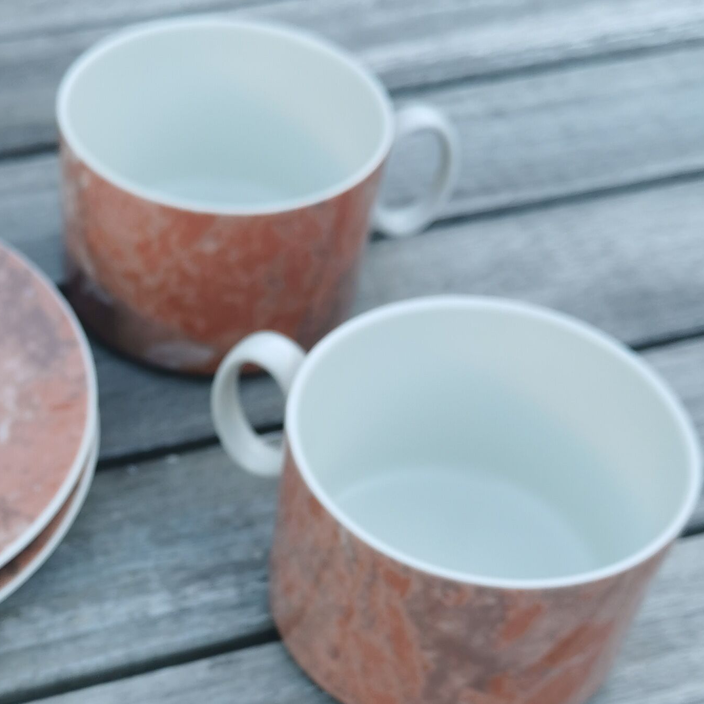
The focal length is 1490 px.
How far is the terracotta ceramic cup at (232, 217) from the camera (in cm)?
39.6
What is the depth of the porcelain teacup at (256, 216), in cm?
39.6
